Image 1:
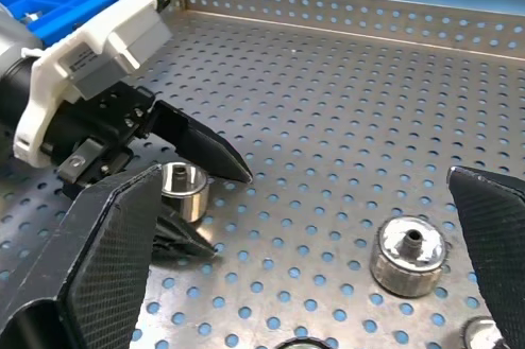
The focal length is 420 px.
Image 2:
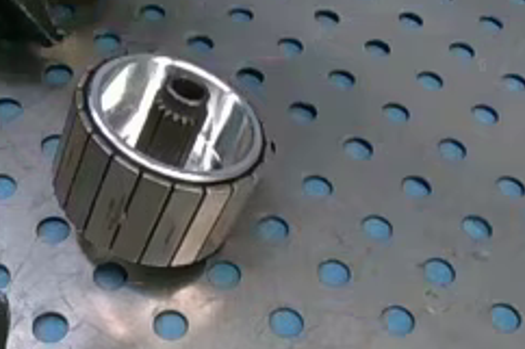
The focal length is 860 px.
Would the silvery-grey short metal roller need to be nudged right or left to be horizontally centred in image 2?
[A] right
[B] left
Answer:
[A] right
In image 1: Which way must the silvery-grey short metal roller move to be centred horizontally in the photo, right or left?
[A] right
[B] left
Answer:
[B] left
